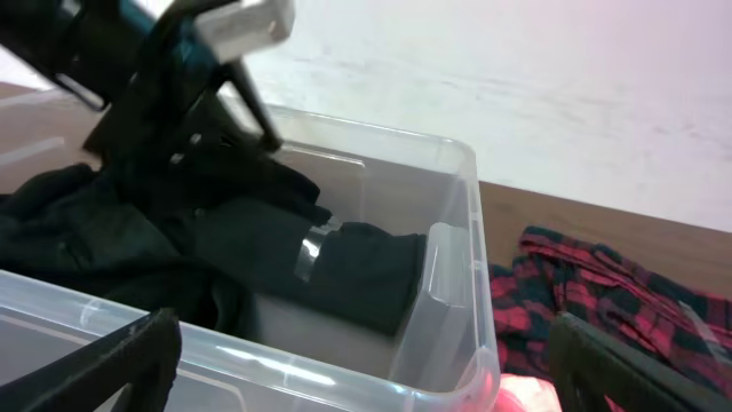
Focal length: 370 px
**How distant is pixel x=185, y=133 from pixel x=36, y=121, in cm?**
Approximately 20.8 centimeters.

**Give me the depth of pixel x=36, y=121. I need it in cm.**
Approximately 31.1 centimeters.

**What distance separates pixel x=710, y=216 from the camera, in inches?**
Approximately 21.5 inches.

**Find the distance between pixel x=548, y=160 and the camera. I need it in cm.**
Approximately 56.5 centimeters.

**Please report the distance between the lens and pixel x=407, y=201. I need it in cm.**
Approximately 36.7 centimeters.

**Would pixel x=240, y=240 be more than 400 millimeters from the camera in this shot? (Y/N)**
N.

